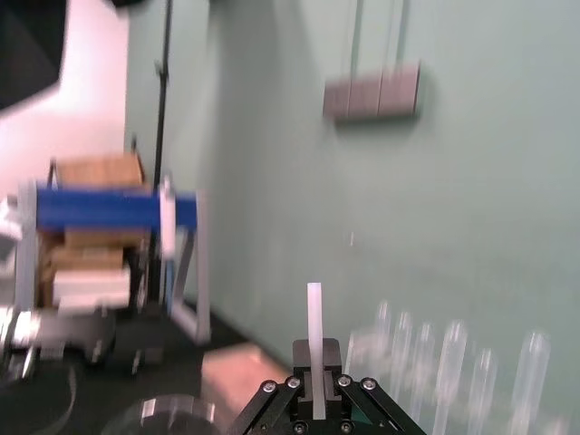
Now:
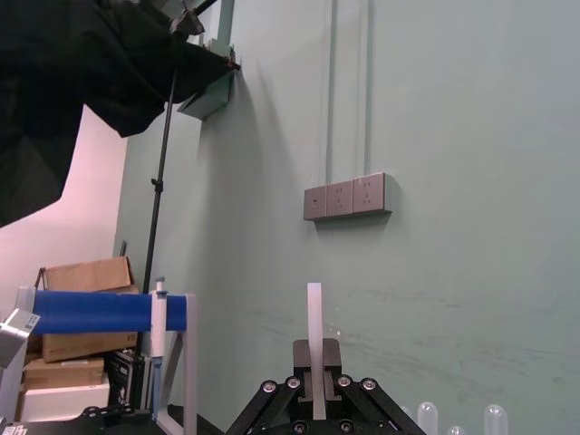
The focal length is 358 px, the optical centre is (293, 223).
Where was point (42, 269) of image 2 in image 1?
[52, 164]
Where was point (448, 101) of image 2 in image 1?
out of view
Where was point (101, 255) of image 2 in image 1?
[112, 148]
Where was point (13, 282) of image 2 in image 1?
[28, 174]
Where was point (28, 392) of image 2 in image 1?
[56, 280]
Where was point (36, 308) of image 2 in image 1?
[40, 205]
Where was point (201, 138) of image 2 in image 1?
[210, 21]
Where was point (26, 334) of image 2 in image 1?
[20, 237]
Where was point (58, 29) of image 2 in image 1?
out of view
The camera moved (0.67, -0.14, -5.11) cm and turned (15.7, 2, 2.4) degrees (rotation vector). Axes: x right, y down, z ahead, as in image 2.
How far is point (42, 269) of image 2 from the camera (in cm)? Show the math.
Same point in image 1: (52, 164)
Lens distortion: small
With the camera's turn undone = (52, 164) rotated by (-15.7, -2, -2.4) degrees = (34, 273)
Disparity in x = 34 − 42 = -8 px, too small to triangulate
Estimated depth ≈ 163.1 cm
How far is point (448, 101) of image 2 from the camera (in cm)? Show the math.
Same point in image 1: out of view, so can't triangulate
Estimated depth ≈ 76.2 cm
